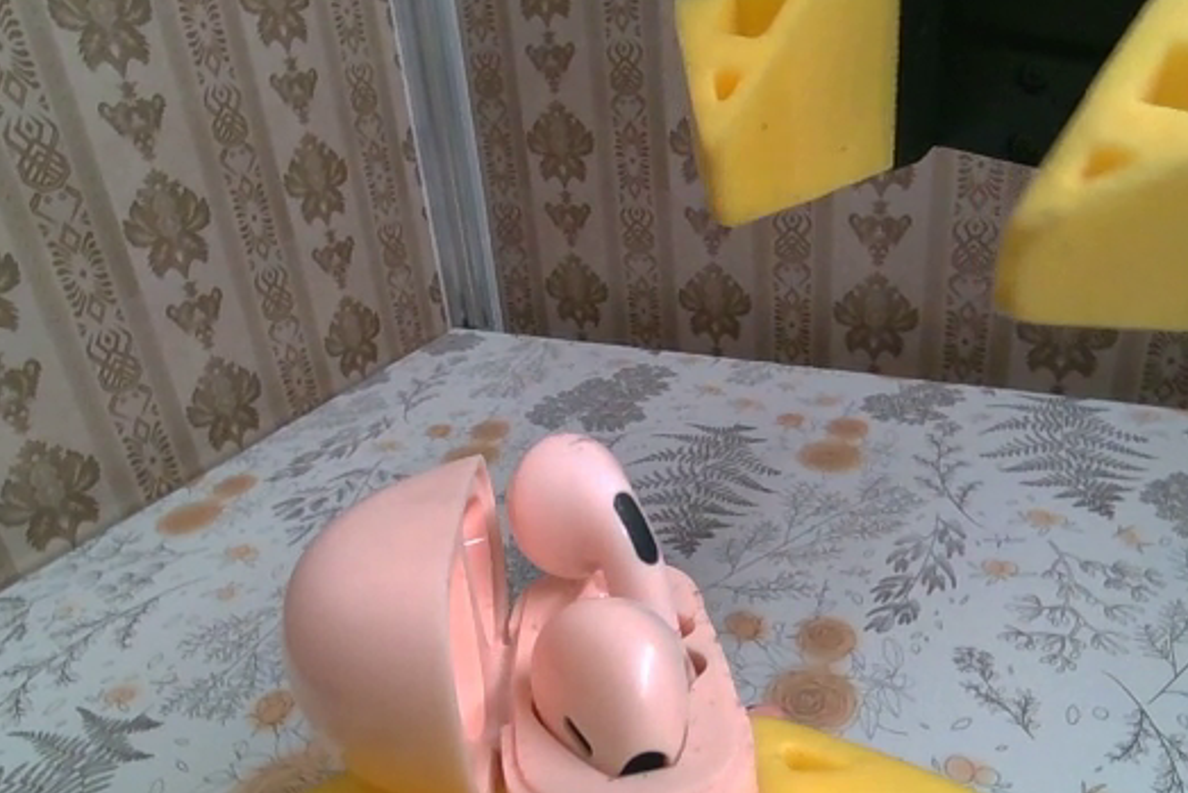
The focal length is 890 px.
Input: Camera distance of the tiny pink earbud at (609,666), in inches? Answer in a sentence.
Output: The depth of the tiny pink earbud at (609,666) is 2.6in.
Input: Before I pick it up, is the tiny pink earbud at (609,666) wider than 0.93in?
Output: Nope
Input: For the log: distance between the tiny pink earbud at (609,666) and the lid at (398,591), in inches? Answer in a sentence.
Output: distance from the tiny pink earbud at (609,666) to the lid at (398,591) is roughly 0.7in
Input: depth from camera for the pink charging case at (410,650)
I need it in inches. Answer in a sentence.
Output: The scene depth at the pink charging case at (410,650) is 2.4in.
